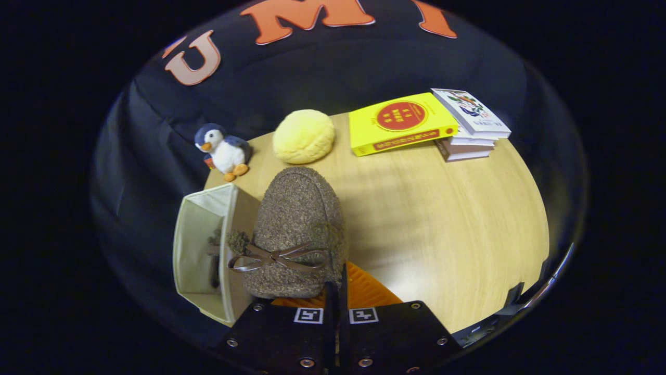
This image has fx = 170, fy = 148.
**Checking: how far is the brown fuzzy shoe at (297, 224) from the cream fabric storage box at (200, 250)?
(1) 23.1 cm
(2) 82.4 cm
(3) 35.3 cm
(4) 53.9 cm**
3

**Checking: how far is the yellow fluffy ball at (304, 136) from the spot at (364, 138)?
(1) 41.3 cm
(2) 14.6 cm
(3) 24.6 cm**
2

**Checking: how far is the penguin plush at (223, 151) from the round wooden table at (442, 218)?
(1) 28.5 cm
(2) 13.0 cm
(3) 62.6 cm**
3

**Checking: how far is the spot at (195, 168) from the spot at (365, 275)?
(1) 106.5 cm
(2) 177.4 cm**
1

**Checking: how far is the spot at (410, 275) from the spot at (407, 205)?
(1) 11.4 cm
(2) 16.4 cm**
2

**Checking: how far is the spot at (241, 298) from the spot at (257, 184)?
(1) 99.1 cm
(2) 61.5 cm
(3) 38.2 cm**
3

